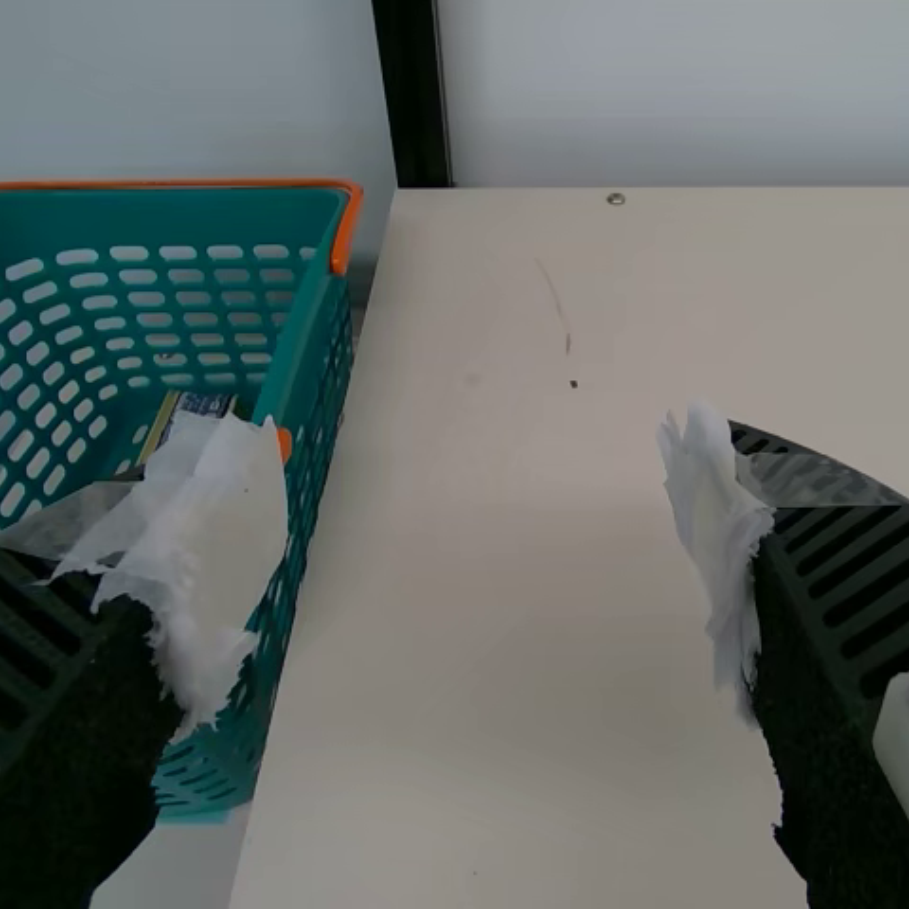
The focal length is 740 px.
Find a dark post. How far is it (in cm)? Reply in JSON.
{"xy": [415, 97], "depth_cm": 54.2}
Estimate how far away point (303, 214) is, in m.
0.507
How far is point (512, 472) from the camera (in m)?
0.385
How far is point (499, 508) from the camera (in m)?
0.369
